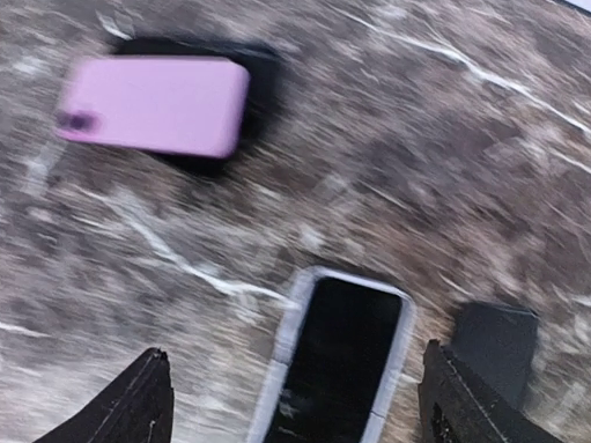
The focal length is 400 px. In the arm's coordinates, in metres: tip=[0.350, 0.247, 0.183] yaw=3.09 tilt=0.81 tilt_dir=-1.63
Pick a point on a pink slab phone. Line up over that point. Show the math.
Pink slab phone: at (156, 104)
Where the gripper would land: (295, 338)
Error right in the picture ≈ -0.098 m
Error up in the picture ≈ 0.153 m
Picture right, in the arm's axes = (cos(yaw), sin(yaw)) = (cos(3.09), sin(3.09)) = (-0.999, 0.052)
Picture up, in the arm's axes = (-sin(yaw), cos(yaw)) = (-0.052, -0.999)
Move = error right × picture right + error up × picture up = -0.098 × (-0.999, 0.052) + 0.153 × (-0.052, -0.999) = (0.090, -0.158) m
New position = tip + move = (0.350, 0.247) + (0.090, -0.158) = (0.440, 0.089) m
Length of the move = √(0.090² + (-0.158)²) = 0.182 m
Lined up before the move (within 0.02 m)? 0.182 ≥ 0.02, so no
